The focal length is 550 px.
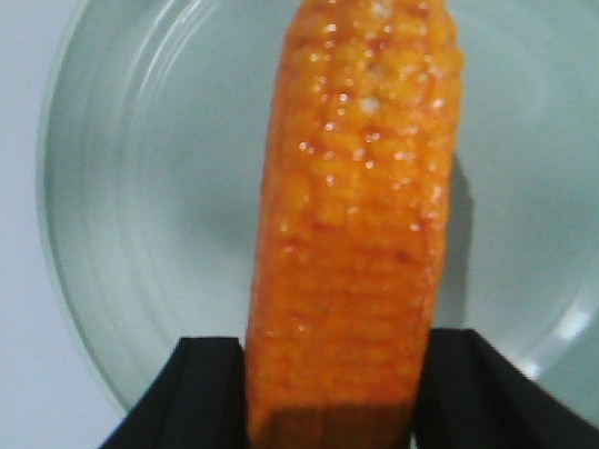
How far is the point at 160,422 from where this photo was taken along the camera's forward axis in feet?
0.278

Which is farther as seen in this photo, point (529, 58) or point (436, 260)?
point (529, 58)

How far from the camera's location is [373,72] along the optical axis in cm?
8.9

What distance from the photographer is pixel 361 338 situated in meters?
0.092

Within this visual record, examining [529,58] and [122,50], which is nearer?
[529,58]

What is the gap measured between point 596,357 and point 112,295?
0.145 meters

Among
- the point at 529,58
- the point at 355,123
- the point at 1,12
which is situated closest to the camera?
the point at 355,123

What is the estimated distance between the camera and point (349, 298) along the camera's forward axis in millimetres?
92

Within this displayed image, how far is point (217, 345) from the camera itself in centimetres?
10.4

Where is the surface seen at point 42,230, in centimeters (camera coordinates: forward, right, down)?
(17.2, -7.9, 0.2)

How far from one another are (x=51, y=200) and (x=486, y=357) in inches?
5.29

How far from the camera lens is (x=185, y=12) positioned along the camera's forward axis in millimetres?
165

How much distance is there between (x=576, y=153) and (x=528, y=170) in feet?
0.041

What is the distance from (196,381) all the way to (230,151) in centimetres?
9.2

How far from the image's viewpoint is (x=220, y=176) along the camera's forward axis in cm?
17.3

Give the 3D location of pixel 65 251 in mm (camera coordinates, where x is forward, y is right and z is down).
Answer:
(173, -73, 8)

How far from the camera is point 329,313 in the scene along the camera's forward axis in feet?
0.301

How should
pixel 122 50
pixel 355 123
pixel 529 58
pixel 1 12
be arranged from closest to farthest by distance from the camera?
pixel 355 123
pixel 529 58
pixel 122 50
pixel 1 12

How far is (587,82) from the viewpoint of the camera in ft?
0.465

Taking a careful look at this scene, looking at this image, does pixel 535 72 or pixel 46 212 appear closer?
pixel 535 72

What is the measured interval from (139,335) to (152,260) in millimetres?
25

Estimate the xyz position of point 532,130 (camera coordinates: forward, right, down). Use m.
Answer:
(0.148, 0.063, -0.026)

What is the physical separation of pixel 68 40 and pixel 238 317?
9.6 centimetres
